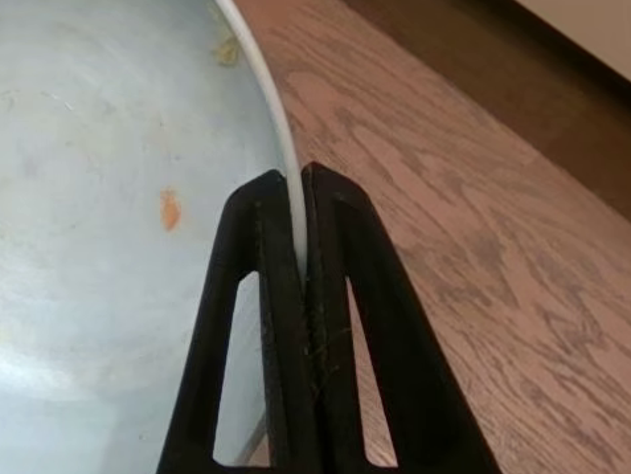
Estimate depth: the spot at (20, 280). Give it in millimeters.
That's 182 mm.
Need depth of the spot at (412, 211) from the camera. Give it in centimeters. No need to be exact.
88 cm or so.
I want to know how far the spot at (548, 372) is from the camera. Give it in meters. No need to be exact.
I'd say 0.82 m.
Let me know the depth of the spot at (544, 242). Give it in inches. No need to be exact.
Estimated at 35 in.
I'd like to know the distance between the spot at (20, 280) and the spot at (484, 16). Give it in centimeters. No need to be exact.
They're about 90 cm apart.
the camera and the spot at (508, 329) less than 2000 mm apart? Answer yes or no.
yes
